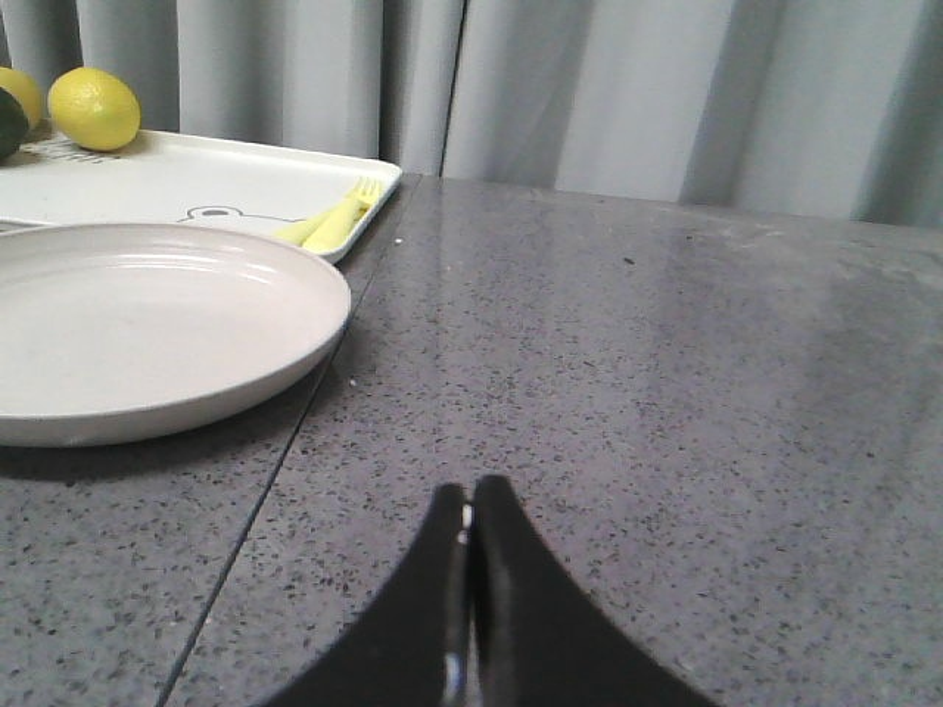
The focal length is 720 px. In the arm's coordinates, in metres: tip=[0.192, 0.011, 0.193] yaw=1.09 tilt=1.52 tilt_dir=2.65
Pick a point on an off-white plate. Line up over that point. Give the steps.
Off-white plate: pixel (145, 330)
Spot straight below the gripper: below the image
Gap right in the image: about -0.151 m
Gap up in the image: about 0.218 m
Image right, in the arm's axes = (cos(yaw), sin(yaw)) = (cos(1.09), sin(1.09)) = (0.462, 0.887)
Image up, in the arm's axes = (-sin(yaw), cos(yaw)) = (-0.887, 0.462)
Move = gap right * image right + gap up * image up = -0.151 * (0.462, 0.887) + 0.218 * (-0.887, 0.462) = (-0.263, -0.033) m
New position = tip + move = (0.192, 0.011) + (-0.263, -0.033) = (-0.071, -0.022) m
Distance to move = sqrt((-0.263)^2 + (-0.033)^2) = 0.265 m
Already lined up (within 0.02 m)? 0.265 >= 0.02, so no
